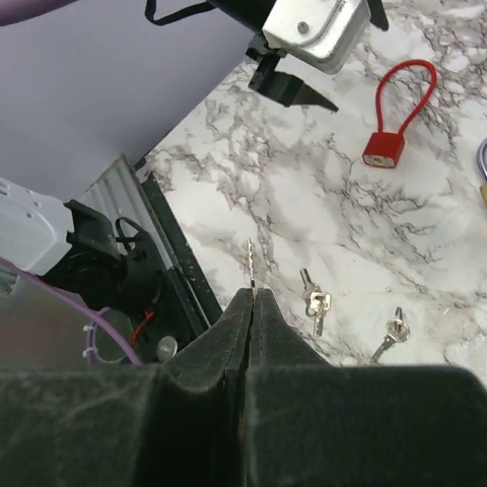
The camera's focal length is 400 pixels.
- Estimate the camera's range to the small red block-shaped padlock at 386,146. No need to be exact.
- The small red block-shaped padlock at 386,146 sits about 0.39 m away.
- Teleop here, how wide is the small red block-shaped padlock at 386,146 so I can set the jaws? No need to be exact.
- About 0.04 m.
